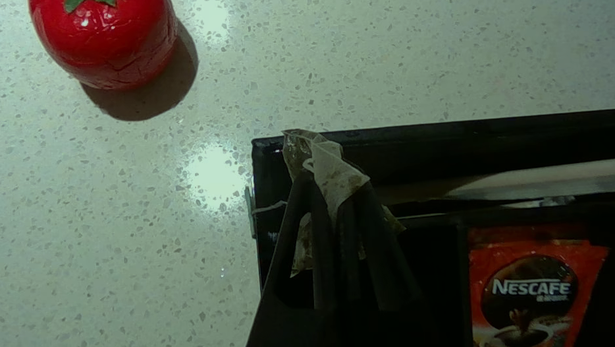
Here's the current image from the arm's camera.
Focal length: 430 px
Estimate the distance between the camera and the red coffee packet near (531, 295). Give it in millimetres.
About 198 millimeters.
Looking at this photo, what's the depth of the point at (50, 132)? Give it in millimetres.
About 262 millimeters.
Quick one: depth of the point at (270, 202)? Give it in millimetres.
About 167 millimeters.
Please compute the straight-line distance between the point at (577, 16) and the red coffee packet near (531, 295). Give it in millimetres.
About 202 millimeters.
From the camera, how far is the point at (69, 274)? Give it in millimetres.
About 242 millimeters.
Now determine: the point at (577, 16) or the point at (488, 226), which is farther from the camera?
The point at (577, 16).
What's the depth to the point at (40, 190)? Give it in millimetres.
About 253 millimeters.
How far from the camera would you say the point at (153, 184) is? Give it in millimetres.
About 256 millimeters.
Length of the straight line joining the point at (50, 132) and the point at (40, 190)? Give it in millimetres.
About 38 millimeters.
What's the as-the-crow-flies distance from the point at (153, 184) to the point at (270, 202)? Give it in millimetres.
About 119 millimeters.
